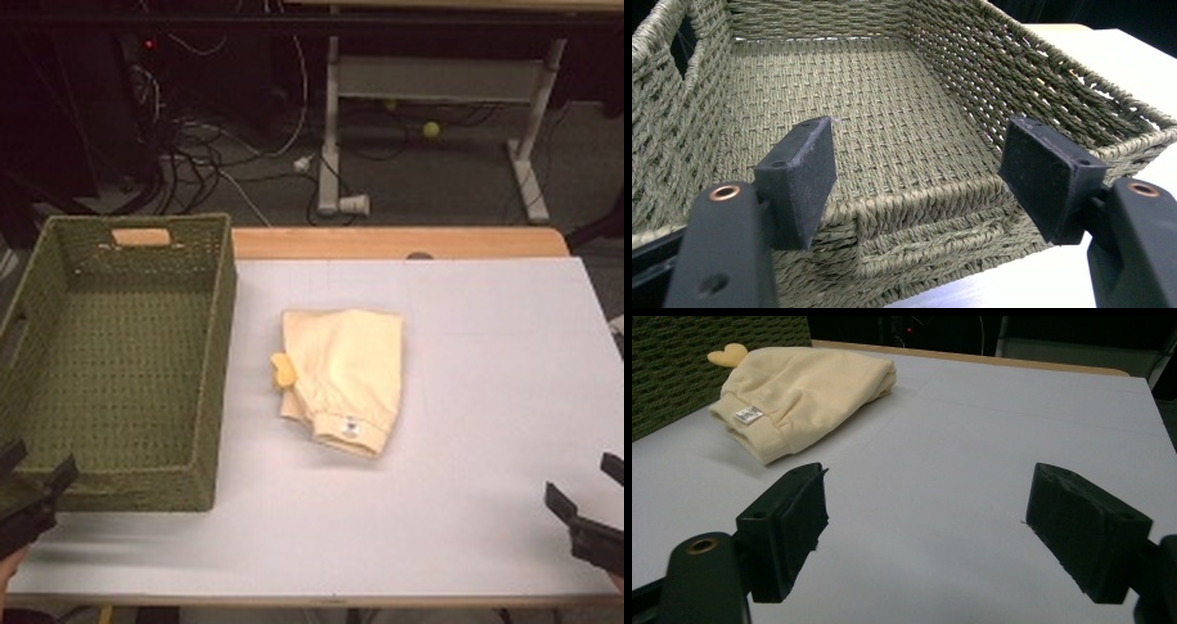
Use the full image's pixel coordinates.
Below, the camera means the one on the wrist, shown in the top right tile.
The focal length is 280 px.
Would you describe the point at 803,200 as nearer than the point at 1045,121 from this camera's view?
Yes

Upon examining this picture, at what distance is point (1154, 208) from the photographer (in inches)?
2.49

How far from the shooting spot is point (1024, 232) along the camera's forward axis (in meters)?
0.197

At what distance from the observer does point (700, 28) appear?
232 mm

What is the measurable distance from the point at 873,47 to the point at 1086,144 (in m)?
0.316

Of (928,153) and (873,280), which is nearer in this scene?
(873,280)

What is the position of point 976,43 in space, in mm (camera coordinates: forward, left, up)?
(281, -75, 112)

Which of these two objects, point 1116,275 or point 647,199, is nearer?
point 1116,275

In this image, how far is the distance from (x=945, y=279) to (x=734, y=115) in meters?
0.249

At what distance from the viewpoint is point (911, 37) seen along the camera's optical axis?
426 millimetres

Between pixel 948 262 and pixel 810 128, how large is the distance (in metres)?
0.133

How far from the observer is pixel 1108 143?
0.176m

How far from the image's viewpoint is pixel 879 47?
0.413 meters

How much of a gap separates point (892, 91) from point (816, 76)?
9.5 centimetres

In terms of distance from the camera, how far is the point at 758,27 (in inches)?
14.48

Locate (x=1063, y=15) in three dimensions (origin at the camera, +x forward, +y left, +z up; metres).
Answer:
(1.292, -0.749, 0.646)

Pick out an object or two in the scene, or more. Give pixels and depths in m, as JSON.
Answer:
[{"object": "empty basket", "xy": [889, 116], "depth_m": 0.303}]

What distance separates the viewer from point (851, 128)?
11.13 inches
